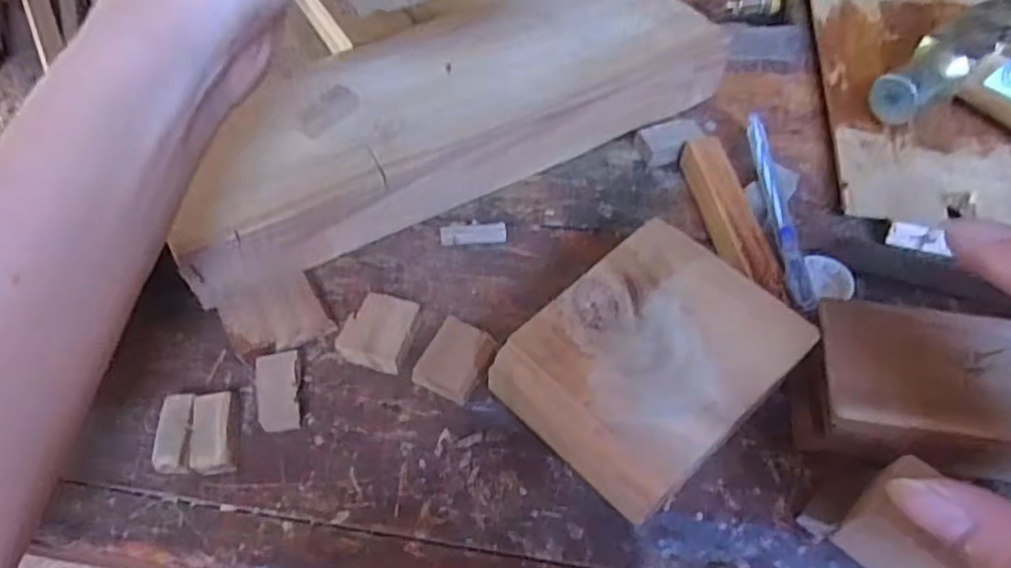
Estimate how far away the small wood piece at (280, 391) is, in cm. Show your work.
Edge pixels: (275, 352), (278, 432)
Physical size: about 3.5 cm
Size in the image = sqrt((278 - 275)^2 + (432 - 352)^2) = 80 px
Focal length: about 670 px
Depth = focal length * physical size / size in the image = 670 * 3.5 / 80 = 29.3 cm
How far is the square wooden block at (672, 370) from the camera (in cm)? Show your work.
Edge pixels: (732, 267), (556, 454)
Physical size: about 10.6 cm
Size in the image = sqrt((732 - 556)^2 + (454 - 267)^2) = 257 px
Depth = focal length * physical size / size in the image = 670 * 10.6 / 257 = 27.6 cm
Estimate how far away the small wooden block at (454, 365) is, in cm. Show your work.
Edge pixels: (472, 325), (435, 394)
Physical size: about 3.5 cm
Size in the image = sqrt((472 - 435)^2 + (394 - 325)^2) = 78 px
Depth = focal length * physical size / size in the image = 670 * 3.5 / 78 = 30.1 cm
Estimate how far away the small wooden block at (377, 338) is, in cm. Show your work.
Edge pixels: (386, 294), (363, 367)
Physical size: about 3.5 cm
Size in the image = sqrt((386 - 363)^2 + (367 - 294)^2) = 77 px
Depth = focal length * physical size / size in the image = 670 * 3.5 / 77 = 30.5 cm
